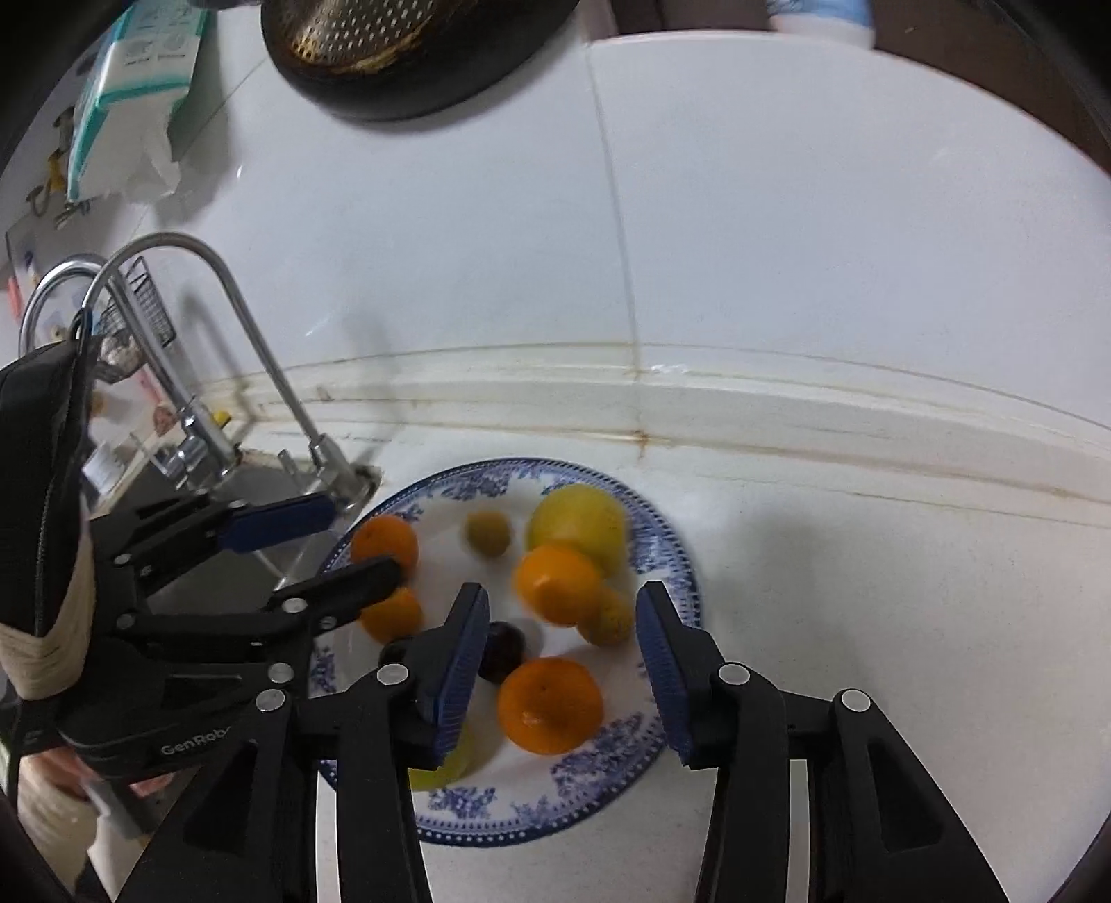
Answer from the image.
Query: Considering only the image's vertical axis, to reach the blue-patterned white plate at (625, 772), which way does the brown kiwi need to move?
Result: Down
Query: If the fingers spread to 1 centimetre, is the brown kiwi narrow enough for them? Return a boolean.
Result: False
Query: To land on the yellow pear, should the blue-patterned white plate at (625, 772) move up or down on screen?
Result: Up
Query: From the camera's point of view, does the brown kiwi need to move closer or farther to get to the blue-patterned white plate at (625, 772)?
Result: Closer
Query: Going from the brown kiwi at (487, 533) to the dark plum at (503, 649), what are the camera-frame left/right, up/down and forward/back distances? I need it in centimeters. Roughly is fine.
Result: 1 centimetre to the right, 4 centimetres down, 5 centimetres back
